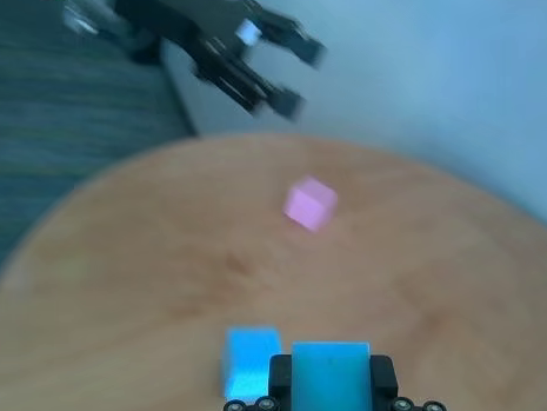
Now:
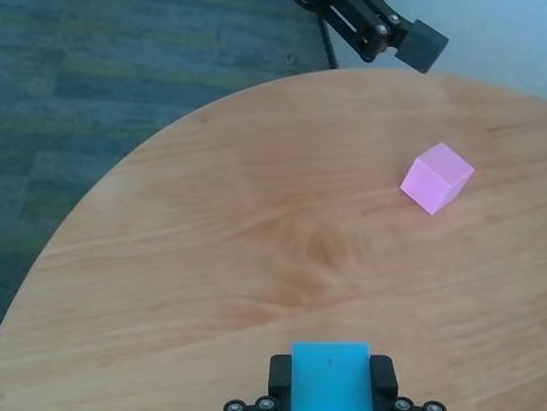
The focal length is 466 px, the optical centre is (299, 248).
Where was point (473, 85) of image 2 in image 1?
[326, 140]
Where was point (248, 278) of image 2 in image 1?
[180, 287]
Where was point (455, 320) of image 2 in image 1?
[344, 299]
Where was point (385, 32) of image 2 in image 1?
[264, 95]
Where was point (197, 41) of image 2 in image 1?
[62, 136]
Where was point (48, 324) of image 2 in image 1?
[15, 340]
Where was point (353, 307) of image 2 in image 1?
[267, 299]
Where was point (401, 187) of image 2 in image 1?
[285, 212]
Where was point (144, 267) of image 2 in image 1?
[91, 289]
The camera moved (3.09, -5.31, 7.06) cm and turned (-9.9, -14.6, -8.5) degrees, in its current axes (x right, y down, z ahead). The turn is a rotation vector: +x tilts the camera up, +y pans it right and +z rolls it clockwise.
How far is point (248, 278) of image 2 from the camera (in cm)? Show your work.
In image 1: (180, 287)
Lens distortion: small
Without the rotation = (180, 287) rotated by (9.9, 14.6, 8.5) degrees = (303, 197)
Shift in y = 197 − 278 = -81 px
Pixels from centre = 197 − 248 = -51 px
Depth = (focal length × move down − pixels from centre × move ahead) ÷ shift = (466 × (-5.31) − (-51) × 7.06) ÷ (-81) = (-2474.46 − (-360.06)) ÷ (-81) = -2114.4 ÷ (-81) = 26.1 cm
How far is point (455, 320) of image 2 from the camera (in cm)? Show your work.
In image 1: (344, 299)
Lens distortion: small
Without the rotation = (344, 299) rotated by (9.9, 14.6, 8.5) degrees = (466, 234)
Shift in y = 234 − 320 = -86 px
Pixels from centre = 234 − 248 = -14 px
Depth = (focal length × move down − pixels from centre × move ahead) ÷ shift = (466 × (-5.31) − (-14) × 7.06) ÷ (-86) = (-2474.46 − (-98.84)) ÷ (-86) = -2375.62 ÷ (-86) = 27.6 cm
